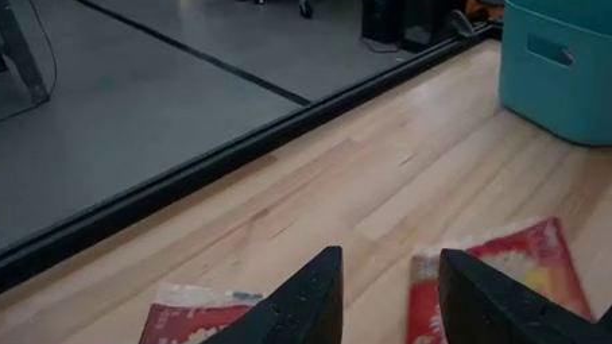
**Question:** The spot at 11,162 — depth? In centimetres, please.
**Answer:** I'd estimate 192.2 cm.

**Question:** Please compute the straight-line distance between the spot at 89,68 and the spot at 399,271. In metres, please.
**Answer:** It comes to 2.878 m.

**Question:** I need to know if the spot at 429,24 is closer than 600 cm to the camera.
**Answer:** yep

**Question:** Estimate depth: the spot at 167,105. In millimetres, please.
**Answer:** I'd estimate 2327 mm.

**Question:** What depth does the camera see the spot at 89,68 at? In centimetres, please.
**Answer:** That's 276.3 cm.

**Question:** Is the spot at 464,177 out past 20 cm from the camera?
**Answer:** yep

